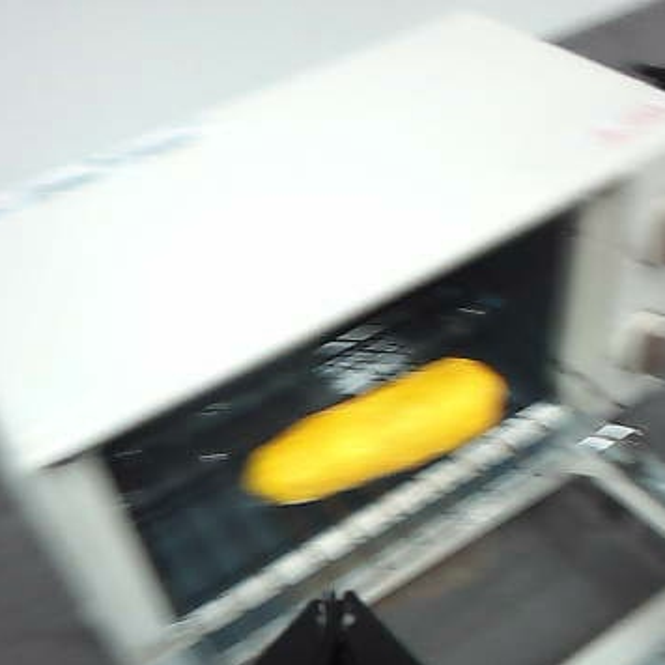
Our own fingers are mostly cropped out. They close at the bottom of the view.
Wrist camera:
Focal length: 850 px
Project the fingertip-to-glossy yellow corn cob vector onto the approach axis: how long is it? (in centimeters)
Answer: Approx. 29.1 cm
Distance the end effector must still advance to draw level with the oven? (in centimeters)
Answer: Approx. 30.3 cm
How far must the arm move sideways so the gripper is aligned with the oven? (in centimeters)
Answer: Right: 5.5 cm
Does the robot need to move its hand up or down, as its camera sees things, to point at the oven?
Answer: Up
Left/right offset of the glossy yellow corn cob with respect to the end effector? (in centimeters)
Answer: Right: 2.8 cm
